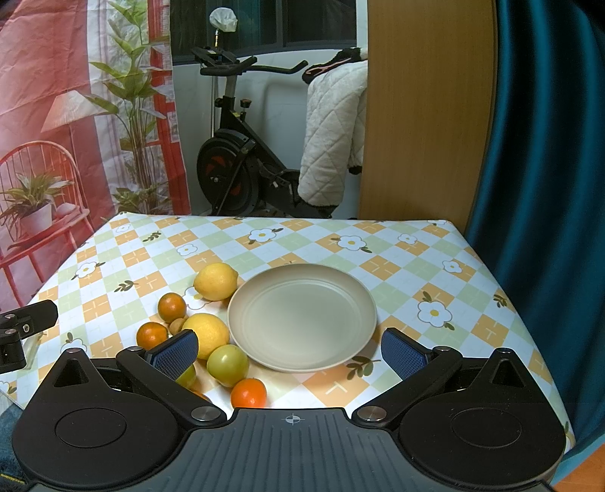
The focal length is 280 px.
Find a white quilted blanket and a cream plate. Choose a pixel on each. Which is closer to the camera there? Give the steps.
White quilted blanket: pixel (333, 139), depth: about 81.0 cm
Cream plate: pixel (302, 318), depth: about 38.0 cm
Compare the depths: 38.0 < 81.0
Answer: cream plate
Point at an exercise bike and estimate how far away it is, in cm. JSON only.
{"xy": [235, 159], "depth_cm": 128.6}
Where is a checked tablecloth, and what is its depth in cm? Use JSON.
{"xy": [397, 265], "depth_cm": 47.5}
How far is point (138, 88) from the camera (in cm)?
84.1
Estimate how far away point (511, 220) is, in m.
0.454
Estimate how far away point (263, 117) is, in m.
1.426
